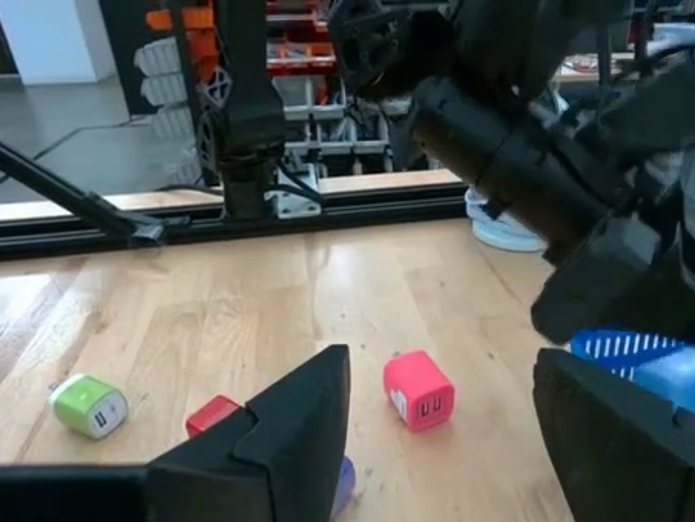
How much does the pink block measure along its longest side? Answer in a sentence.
Tip to tip, the pink block measures about 5.2cm.

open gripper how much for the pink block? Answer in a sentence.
Measured across, the pink block comes to 3.7cm.

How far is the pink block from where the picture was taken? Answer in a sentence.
From the viewpoint of this photo, the pink block is 31.1cm away.

